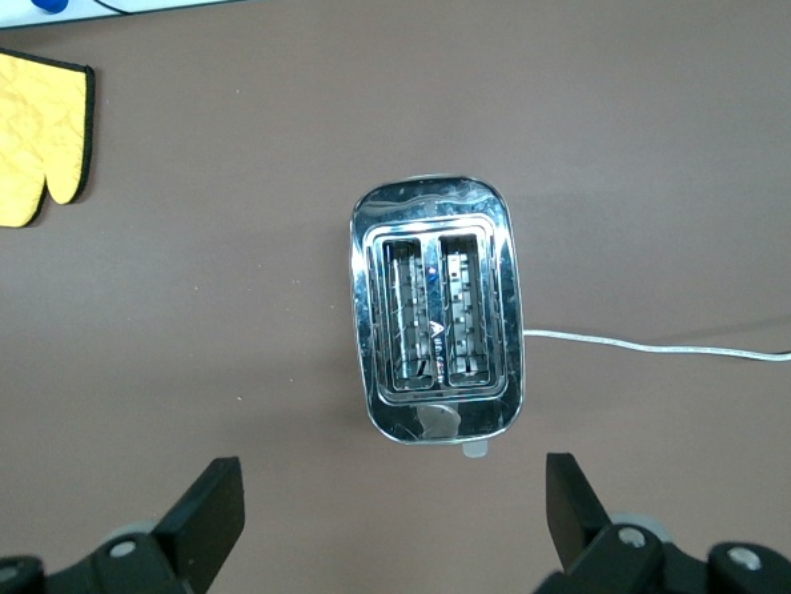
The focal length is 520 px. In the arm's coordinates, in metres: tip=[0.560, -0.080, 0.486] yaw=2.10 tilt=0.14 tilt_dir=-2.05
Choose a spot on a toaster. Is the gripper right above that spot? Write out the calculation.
Toaster: pixel (437, 314)
Where the gripper would land: (441, 342)
Error right in the image ≈ -0.002 m
Error up in the image ≈ 0.026 m
Image right, in the arm's axes = (cos(yaw), sin(yaw)) = (cos(2.10), sin(2.10)) = (-0.505, 0.863)
Image up, in the arm's axes = (-sin(yaw), cos(yaw)) = (-0.863, -0.505)
Move = error right × image right + error up × image up = -0.002 × (-0.505, 0.863) + 0.026 × (-0.863, -0.505) = (-0.021, -0.015) m
New position = tip + move = (0.560, -0.080) + (-0.021, -0.015) = (0.539, -0.095) m
Distance to move = √((-0.021)² + (-0.015)²) = 0.026 m
Lined up (within 0.02 m)? 0.026 ≥ 0.02, so no
